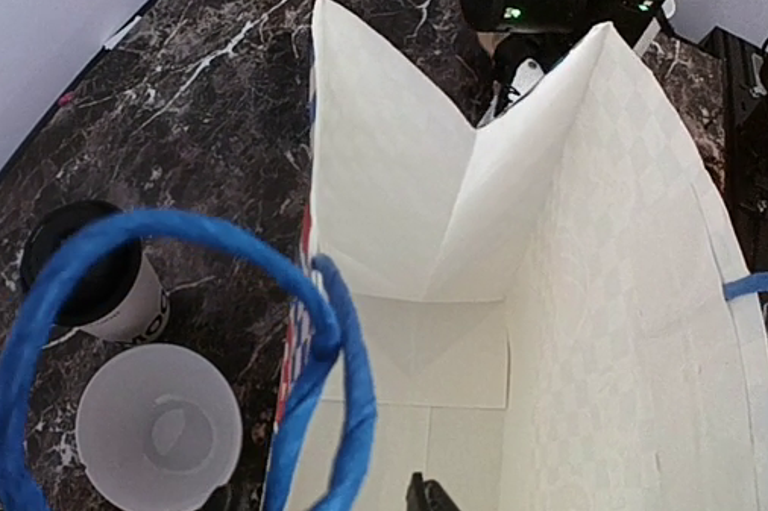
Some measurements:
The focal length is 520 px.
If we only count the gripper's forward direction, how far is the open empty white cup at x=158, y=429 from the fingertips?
20.0 cm
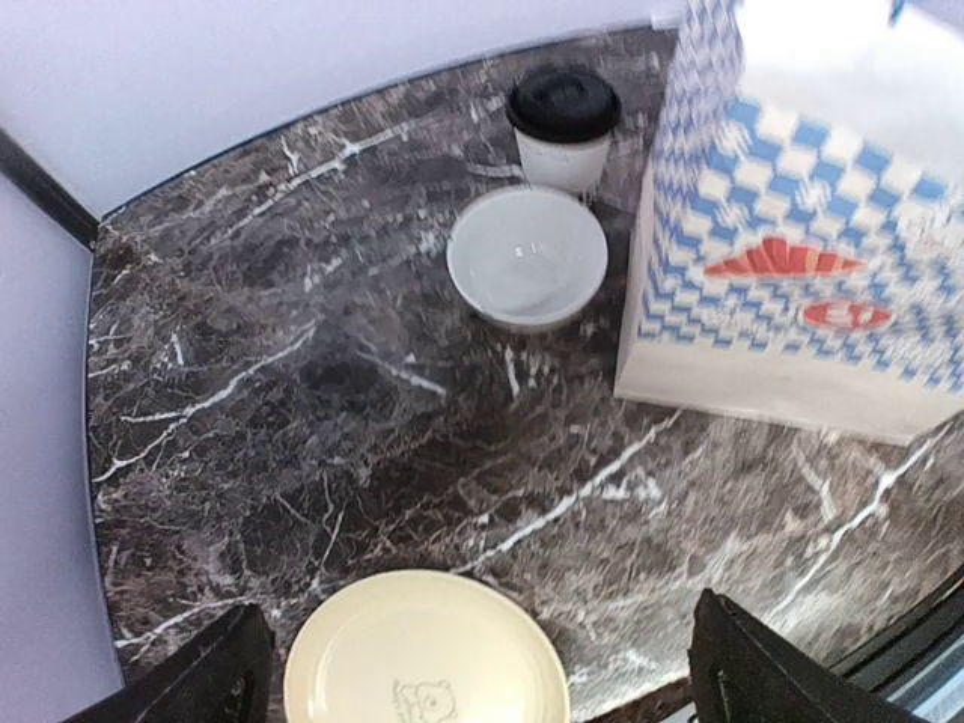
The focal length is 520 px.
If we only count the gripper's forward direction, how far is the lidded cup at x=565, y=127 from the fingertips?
31.6 cm
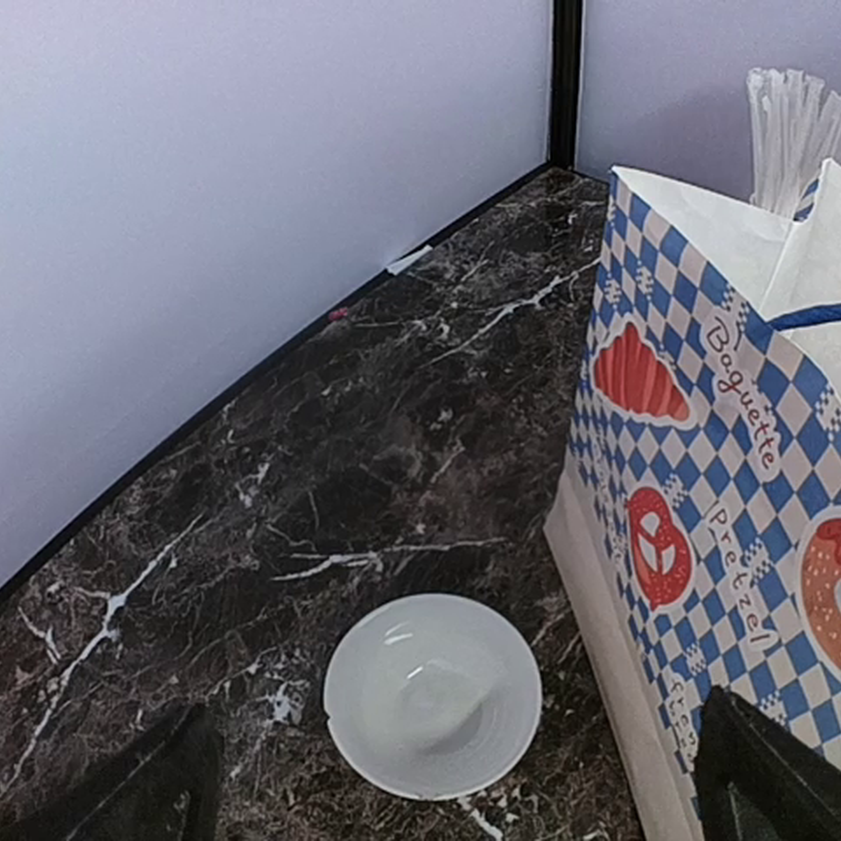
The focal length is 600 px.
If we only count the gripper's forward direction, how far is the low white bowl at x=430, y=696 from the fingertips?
18.1 cm
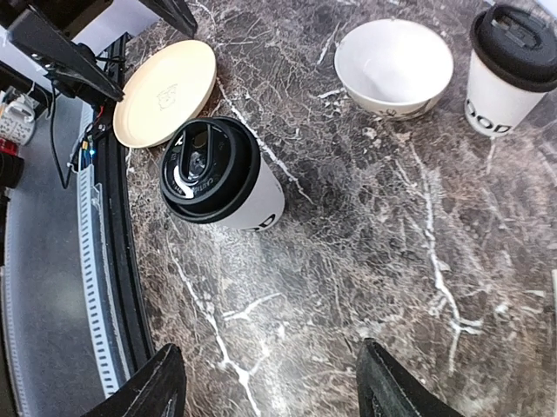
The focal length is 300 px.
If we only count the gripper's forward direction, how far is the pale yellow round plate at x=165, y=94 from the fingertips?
40.3 cm
